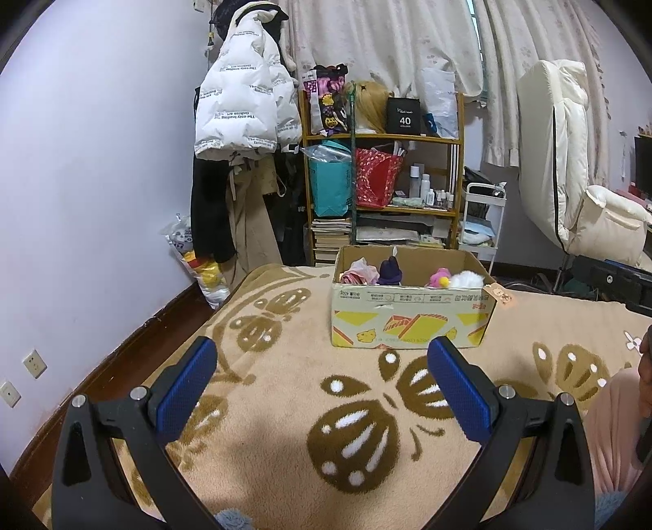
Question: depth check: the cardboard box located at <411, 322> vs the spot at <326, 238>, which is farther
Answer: spot at <326, 238>

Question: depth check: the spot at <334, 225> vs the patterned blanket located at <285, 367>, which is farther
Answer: spot at <334, 225>

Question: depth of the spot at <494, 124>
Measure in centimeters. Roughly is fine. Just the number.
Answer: 86

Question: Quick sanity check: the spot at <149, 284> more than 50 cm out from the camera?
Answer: Yes.

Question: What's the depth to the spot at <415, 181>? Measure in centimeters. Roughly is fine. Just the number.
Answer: 107

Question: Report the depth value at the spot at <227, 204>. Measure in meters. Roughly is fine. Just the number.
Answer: 1.00

